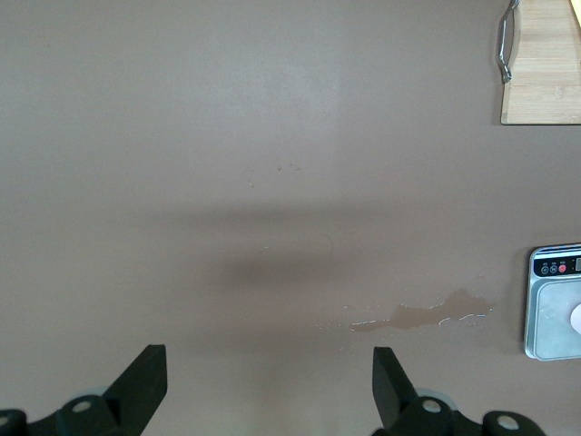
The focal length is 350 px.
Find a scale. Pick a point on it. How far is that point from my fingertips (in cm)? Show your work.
Where the fingertips would meet: at (271, 355), depth ≈ 16.4 cm
Scale: at (554, 308), depth ≈ 57.4 cm
Forward = object depth − fingertip depth = 57.4 − 16.4 = 41.0 cm
Right of the fingertips ≈ 44.0 cm
Down from the fingertips ≈ 8.0 cm
Straight-line distance = √(forward² + right² + down²) = √(41.0² + 44.0² + 8.0²) = 60.7 cm
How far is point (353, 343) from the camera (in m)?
0.610
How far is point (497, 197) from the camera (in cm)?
56.2
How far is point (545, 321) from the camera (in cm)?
57.8
